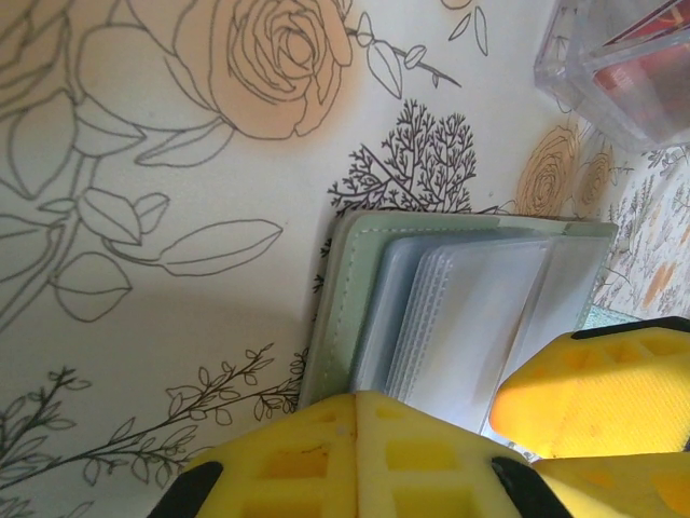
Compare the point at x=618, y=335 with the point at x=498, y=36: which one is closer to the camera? the point at x=498, y=36
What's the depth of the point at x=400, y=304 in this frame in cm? approx. 9.1 cm
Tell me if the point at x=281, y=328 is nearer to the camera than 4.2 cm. nope
